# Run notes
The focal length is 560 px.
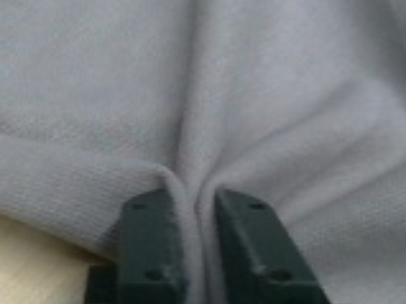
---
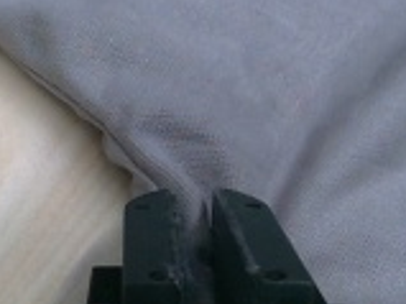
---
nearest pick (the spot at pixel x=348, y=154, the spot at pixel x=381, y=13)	The spot at pixel x=348, y=154
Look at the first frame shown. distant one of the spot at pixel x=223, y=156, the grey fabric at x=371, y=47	The grey fabric at x=371, y=47
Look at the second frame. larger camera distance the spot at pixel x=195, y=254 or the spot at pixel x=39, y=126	The spot at pixel x=39, y=126
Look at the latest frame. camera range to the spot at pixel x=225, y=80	5.0 inches
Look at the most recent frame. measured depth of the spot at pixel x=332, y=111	5.1 inches
